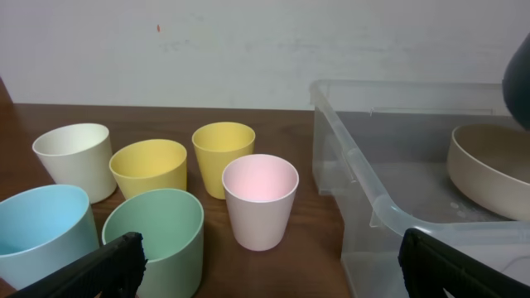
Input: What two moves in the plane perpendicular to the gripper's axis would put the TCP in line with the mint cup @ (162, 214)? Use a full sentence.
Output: In gripper coordinates, pointing the fingers straight at the mint cup @ (162, 214) calls for a shift of 97 millimetres left and 94 millimetres down.
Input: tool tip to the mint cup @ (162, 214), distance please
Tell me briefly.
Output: Distance from the fingertips to the mint cup @ (162, 214): 187 millimetres.
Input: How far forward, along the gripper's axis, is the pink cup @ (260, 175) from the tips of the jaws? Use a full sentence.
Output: In the gripper's forward direction, the gap from the tips to the pink cup @ (260, 175) measures 189 millimetres.
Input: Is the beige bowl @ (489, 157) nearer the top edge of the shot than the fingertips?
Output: Yes.
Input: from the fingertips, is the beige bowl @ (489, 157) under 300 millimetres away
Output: No
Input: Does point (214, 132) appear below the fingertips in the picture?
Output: No.
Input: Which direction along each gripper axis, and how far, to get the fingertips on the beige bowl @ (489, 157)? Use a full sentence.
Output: In the end effector's own frame, reaching the beige bowl @ (489, 157) takes a move of 315 millimetres right, 104 millimetres down and 264 millimetres forward.
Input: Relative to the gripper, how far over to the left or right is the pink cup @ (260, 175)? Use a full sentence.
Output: Relative to the jaws, the side-to-side position of the pink cup @ (260, 175) is 7 millimetres left.
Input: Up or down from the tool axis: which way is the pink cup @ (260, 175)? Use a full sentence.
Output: For pointing at the pink cup @ (260, 175), the required vertical shift in gripper coordinates is down.
